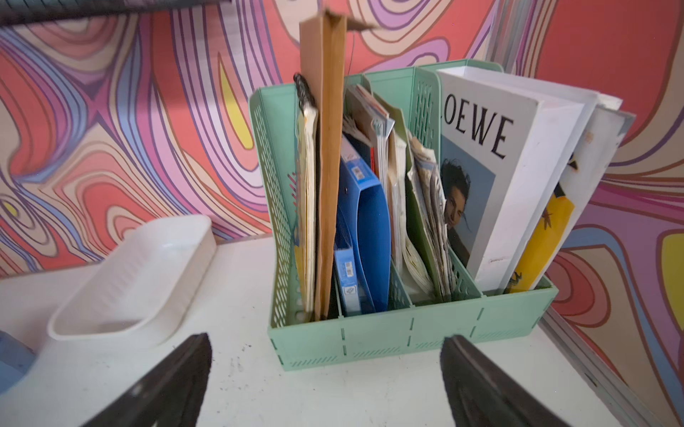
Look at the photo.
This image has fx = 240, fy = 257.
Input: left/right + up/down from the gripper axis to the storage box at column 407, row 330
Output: Shift 9.0cm to the right and 15.8cm down.
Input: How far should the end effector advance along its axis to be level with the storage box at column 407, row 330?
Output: About 13.8cm along the axis.
